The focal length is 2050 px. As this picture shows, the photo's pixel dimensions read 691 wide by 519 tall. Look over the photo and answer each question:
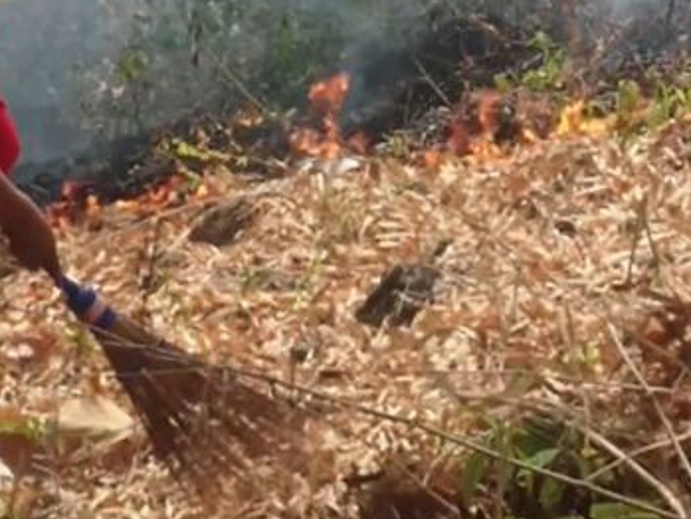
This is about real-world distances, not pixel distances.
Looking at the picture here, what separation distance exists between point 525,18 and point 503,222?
132 inches

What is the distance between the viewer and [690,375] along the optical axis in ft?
15.5

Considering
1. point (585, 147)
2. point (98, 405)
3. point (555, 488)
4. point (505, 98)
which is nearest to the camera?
point (555, 488)

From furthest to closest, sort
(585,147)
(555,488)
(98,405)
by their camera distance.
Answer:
1. (585,147)
2. (98,405)
3. (555,488)

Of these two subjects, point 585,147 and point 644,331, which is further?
point 585,147

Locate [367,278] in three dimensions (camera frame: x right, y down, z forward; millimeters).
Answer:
(68, 60, 6616)

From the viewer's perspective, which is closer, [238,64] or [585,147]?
[585,147]

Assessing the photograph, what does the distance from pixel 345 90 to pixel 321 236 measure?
9.43ft

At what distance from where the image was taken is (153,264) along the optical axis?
665cm

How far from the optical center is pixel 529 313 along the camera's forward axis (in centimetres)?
533

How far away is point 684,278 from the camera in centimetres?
570

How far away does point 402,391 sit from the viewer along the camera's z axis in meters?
5.19

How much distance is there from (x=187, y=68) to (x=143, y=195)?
175 centimetres

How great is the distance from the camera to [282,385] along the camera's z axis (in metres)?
3.96

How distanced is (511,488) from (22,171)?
593 centimetres

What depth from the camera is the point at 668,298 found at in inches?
190

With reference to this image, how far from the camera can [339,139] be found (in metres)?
9.24

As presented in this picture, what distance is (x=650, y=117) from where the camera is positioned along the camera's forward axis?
7.77m

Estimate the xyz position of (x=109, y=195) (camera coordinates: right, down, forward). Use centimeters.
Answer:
(-108, -29, 934)

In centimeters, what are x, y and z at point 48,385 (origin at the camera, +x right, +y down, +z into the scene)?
(-89, 38, 612)

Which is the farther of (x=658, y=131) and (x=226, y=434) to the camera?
(x=658, y=131)

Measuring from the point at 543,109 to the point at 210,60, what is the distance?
234 centimetres

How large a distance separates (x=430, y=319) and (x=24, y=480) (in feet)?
3.92
